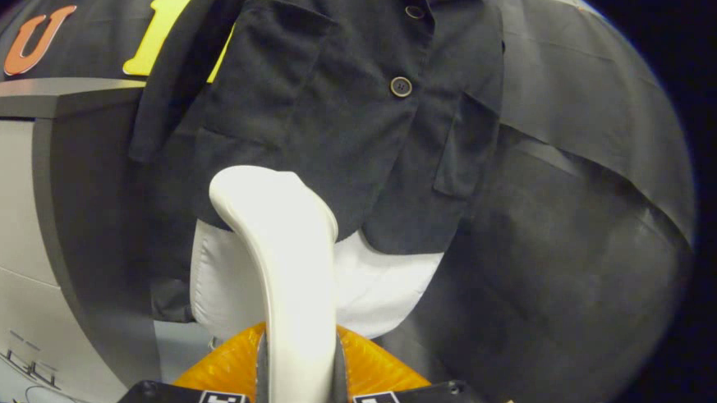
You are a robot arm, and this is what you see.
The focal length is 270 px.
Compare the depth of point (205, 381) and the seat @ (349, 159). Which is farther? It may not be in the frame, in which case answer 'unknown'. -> unknown
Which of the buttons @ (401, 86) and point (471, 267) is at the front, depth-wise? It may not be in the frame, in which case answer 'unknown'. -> The buttons @ (401, 86)
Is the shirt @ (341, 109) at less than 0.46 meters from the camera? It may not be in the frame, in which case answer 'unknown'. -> Yes
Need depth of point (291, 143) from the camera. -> Approx. 0.212 meters
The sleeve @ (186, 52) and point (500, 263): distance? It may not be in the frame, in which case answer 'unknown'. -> Approx. 0.726 meters
